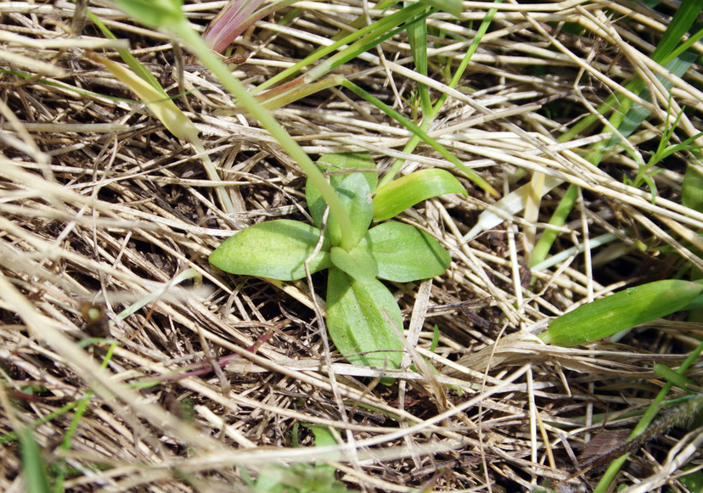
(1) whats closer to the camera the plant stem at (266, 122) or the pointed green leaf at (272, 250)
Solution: The plant stem.
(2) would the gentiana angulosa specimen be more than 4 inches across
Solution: Nope.
